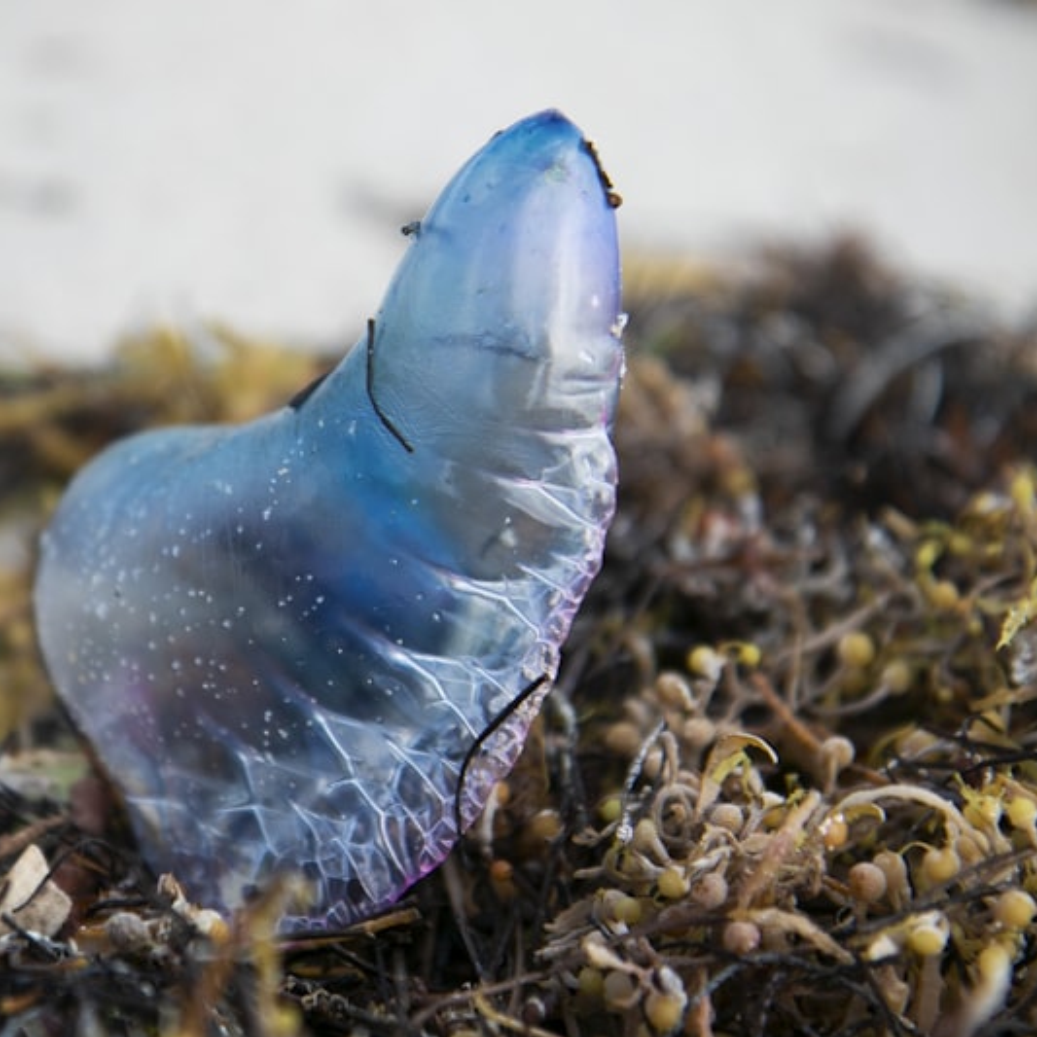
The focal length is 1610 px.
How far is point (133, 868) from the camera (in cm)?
21.6
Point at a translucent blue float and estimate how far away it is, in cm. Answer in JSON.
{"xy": [357, 561], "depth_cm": 19.4}
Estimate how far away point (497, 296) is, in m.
0.182
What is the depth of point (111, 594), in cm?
21.7
